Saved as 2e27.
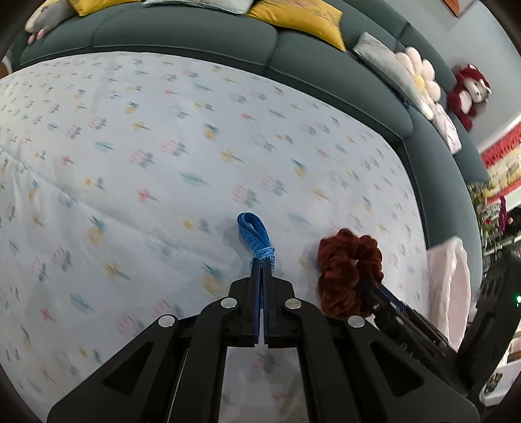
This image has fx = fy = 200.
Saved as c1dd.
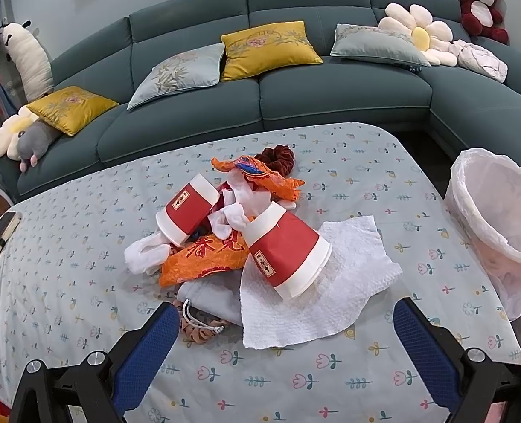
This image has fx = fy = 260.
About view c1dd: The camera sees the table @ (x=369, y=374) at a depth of 19.7 centimetres.
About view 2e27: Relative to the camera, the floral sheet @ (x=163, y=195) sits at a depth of 14.4 centimetres.
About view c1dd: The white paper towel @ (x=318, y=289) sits 26.5 centimetres from the camera.
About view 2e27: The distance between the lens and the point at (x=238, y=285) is 9.4 centimetres.
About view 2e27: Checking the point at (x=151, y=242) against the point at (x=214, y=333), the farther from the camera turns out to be the point at (x=151, y=242).
